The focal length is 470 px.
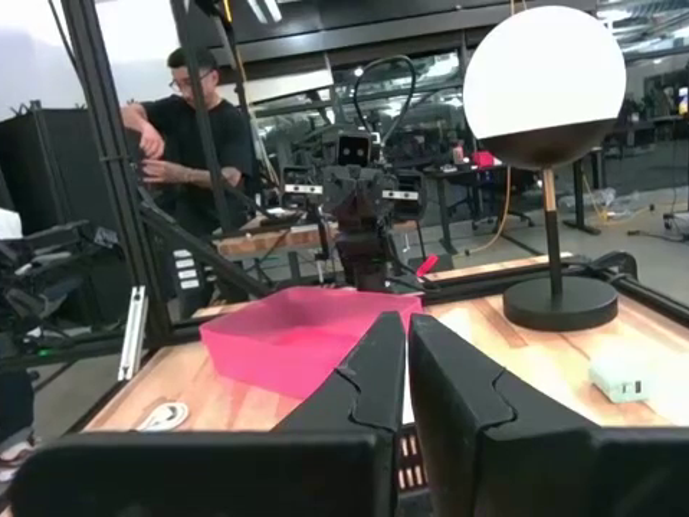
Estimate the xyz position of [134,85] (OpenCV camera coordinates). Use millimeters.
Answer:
(-1560, -1287, 3545)

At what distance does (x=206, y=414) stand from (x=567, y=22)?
0.64m

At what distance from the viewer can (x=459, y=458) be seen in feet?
0.24

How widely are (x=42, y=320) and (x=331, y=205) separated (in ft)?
1.97

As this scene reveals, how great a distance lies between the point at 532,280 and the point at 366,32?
4396 millimetres

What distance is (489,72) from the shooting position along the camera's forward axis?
588 millimetres

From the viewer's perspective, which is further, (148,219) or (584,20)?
(148,219)

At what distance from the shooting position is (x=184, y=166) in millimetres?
2135

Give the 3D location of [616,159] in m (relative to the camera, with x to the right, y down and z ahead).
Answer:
(2.944, -1.075, 4.883)

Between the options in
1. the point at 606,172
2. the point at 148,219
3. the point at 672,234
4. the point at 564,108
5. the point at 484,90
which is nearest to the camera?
the point at 564,108

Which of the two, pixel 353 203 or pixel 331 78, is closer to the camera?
pixel 353 203

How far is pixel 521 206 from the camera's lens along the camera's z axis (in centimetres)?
493.2

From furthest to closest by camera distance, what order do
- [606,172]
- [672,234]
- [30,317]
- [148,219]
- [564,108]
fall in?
[606,172], [672,234], [30,317], [148,219], [564,108]

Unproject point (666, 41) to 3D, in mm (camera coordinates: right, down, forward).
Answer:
(3132, -2111, 4330)

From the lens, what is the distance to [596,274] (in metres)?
0.75

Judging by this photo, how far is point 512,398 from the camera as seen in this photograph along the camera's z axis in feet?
0.22

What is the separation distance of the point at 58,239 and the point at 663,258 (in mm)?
4078

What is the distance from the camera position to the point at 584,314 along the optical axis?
1.924 ft

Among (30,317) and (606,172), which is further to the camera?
(606,172)

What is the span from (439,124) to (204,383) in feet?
14.65

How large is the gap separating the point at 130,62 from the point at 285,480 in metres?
4.09

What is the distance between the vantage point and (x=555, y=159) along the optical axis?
57.6 cm

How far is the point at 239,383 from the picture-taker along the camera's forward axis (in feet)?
2.01
